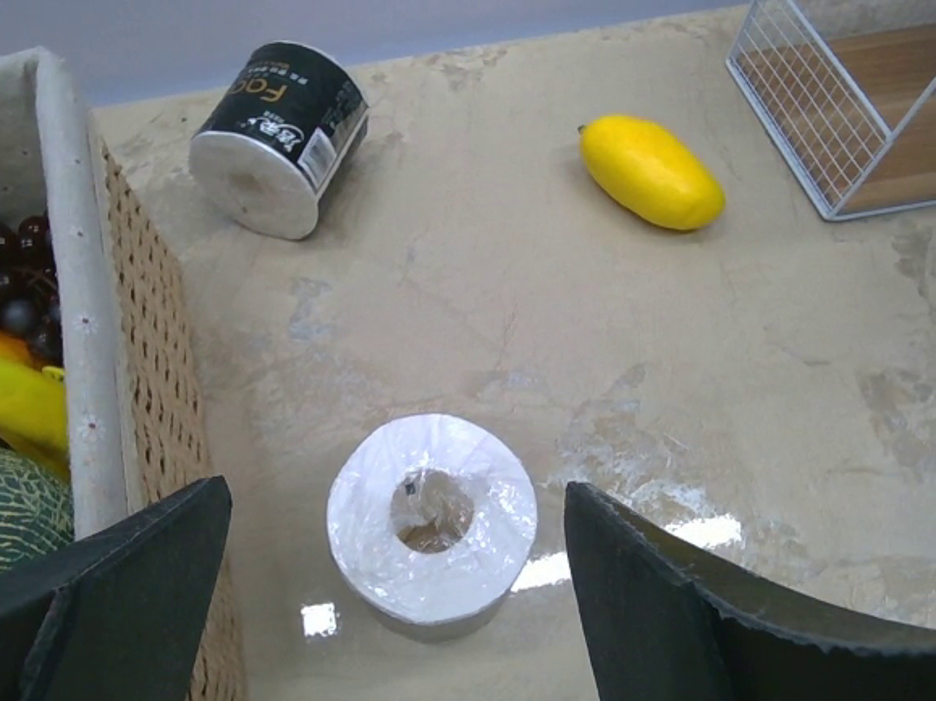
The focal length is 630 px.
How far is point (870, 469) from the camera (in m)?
0.404
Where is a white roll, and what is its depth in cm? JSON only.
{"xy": [434, 517], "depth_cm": 29.3}
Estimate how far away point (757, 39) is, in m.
0.577
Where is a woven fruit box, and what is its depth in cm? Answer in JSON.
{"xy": [81, 323], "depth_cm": 25.4}
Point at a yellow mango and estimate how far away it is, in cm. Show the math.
Location: (649, 170)
Endpoints: (596, 120), (702, 226)
Span in pixels = √((702 - 596)² + (226 - 120)²) = 150 px
Real span ≈ 11.4 cm
Distance = focal length · real span / span in pixels = 630 · 11.4 / 150 = 47.9 cm
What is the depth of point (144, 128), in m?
0.557
